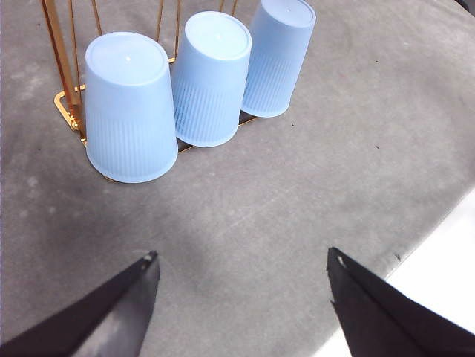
Query: What forward advance puts the fingertips level with the cups at pixel x=209, y=74 (cm)? Reply in plain English.
Result: The remaining forward travel before the fingers are even with the cups at pixel x=209, y=74 is 18.5 cm.
Query: The cups at pixel x=209, y=74 sideways from the fingers: how far (cm)? Reply in plain English.
Result: Laterally, the cups at pixel x=209, y=74 lies away from the gripper tips by 2.9 cm left.
Query: To aim the TCP right at the cups at pixel x=209, y=74, is that up or down in the image? Reply in plain English.
Result: For the jaws to point directly at the cups at pixel x=209, y=74, the camera frame direction is up.
